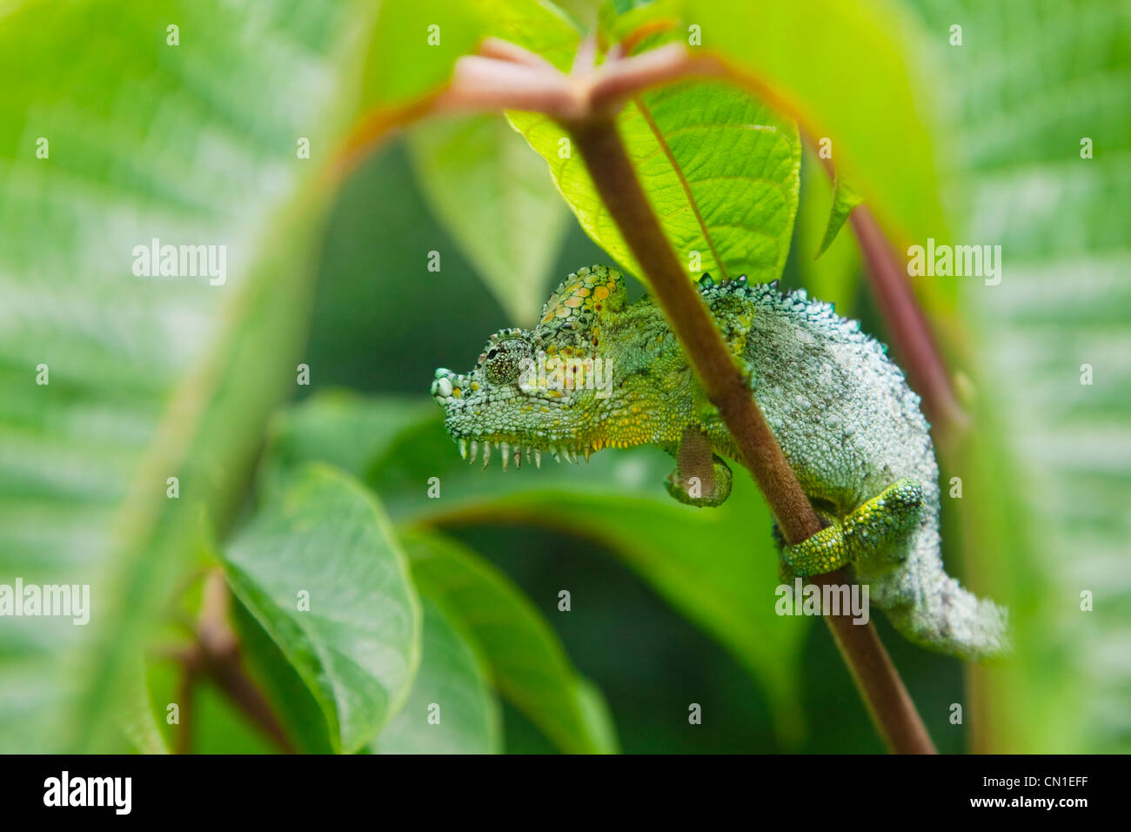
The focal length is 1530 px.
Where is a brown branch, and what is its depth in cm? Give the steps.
Location: (675, 297)
Edge pixels: (517, 48), (930, 749)
Size in the image = sqrt((930 - 517)^2 + (749 - 48)^2) = 814 px
Physical size ≈ 9.2 cm
Depth = focal length * physical size / size in the image = 1530 * 9.2 / 814 = 17.3 cm
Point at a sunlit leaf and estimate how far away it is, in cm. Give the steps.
Location: (332, 598)
Edge pixels: (292, 482), (380, 729)
Size in the image = sqrt((380 - 292)^2 + (729 - 482)^2) = 262 px
Physical size ≈ 3.8 cm
Depth = focal length * physical size / size in the image = 1530 * 3.8 / 262 = 22.2 cm
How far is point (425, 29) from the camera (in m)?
0.153
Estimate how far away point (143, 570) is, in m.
0.136
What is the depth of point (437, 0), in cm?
15.5
